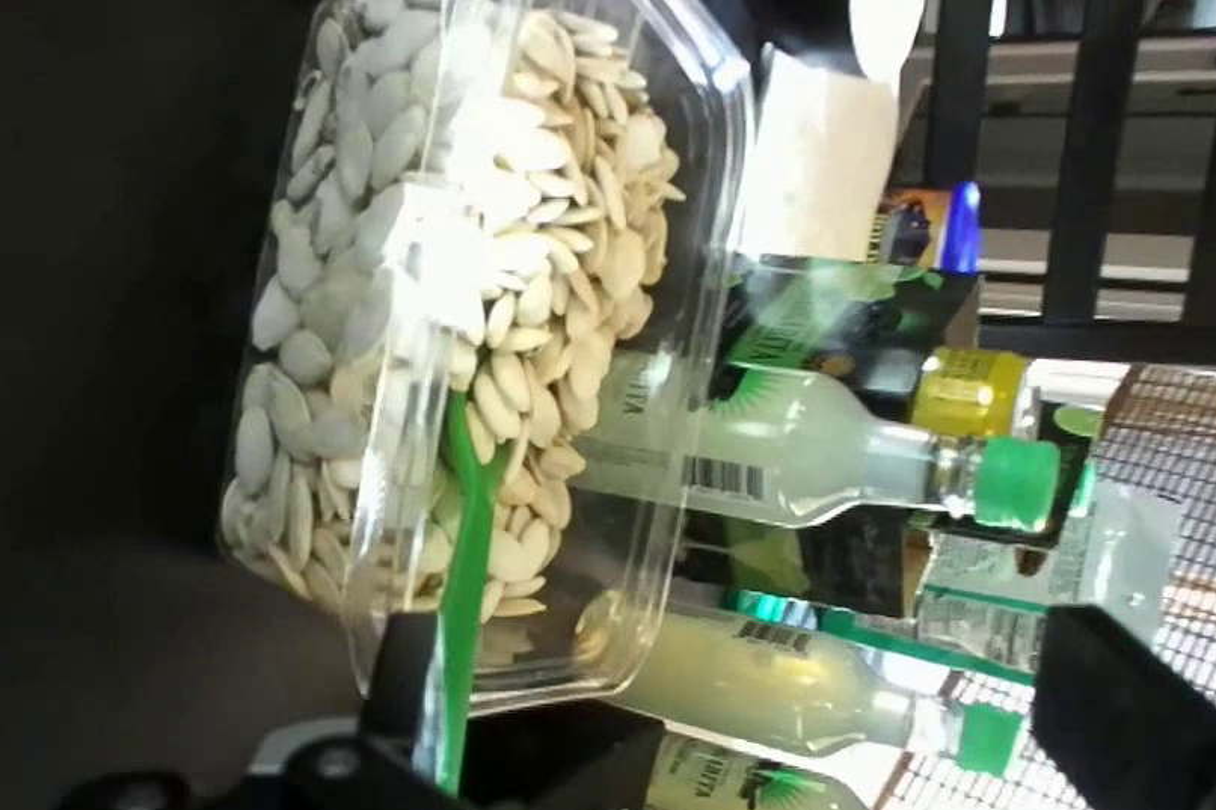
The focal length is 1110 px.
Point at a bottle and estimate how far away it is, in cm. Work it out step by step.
Pixel: (761, 682)
Edge pixels: (806, 755), (833, 637)
Apparent size = sqrt((833 - 806)**2 + (755 - 637)**2) = 121 px
Physical size ~ 4.4 cm
Distance = focal length * physical size / apparent size = 1110 * 4.4 / 121 = 40.4 cm
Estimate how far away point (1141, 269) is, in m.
2.275
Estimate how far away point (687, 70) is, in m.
0.308
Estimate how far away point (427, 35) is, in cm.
22.9
